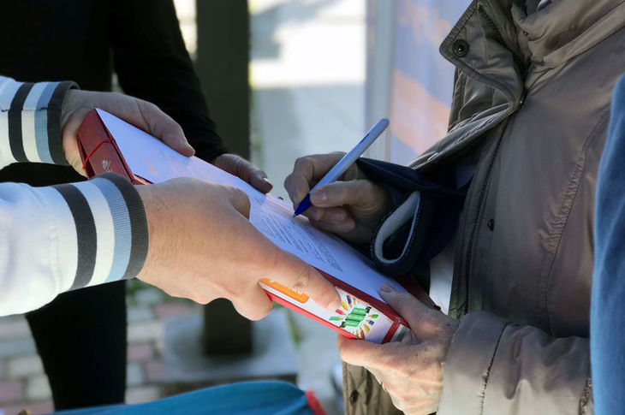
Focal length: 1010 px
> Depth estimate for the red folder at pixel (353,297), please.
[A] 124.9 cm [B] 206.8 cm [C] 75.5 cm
[C]
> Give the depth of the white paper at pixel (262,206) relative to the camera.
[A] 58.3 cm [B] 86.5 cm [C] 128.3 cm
[B]
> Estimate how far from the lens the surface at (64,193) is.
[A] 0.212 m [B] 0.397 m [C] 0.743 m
[C]
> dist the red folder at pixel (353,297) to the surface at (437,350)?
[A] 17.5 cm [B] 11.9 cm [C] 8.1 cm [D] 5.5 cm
[C]
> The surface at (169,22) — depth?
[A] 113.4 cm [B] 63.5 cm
[A]
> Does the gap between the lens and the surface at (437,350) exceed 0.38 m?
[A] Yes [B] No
[A]
